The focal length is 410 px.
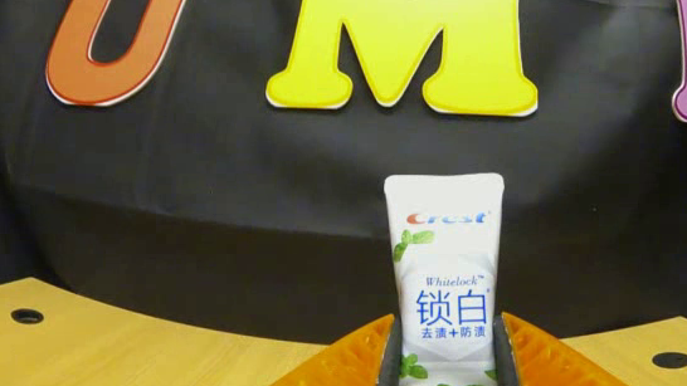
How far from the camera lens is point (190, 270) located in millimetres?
502

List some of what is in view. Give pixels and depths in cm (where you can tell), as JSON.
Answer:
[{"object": "toothpaste", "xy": [446, 319], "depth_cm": 12.1}, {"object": "desktop", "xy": [81, 370]}]

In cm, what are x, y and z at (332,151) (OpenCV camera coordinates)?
(-1.4, -5.8, 50.2)

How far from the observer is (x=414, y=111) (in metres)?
0.497

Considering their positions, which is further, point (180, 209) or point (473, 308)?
point (180, 209)

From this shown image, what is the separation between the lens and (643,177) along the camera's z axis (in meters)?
0.470

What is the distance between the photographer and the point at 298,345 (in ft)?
1.599

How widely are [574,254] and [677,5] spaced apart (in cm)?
50.5

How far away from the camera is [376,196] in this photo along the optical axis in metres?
0.503

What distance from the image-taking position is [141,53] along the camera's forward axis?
1.655ft

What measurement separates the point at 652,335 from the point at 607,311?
0.289ft

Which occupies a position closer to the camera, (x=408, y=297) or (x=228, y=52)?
(x=408, y=297)

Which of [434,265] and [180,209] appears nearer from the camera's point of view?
[434,265]

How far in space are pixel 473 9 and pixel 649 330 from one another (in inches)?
24.24

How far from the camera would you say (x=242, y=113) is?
1.649 feet

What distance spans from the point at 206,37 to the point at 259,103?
0.142 m

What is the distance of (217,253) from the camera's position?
0.502 meters

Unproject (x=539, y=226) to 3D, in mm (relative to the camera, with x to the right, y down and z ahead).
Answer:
(255, 56, 485)
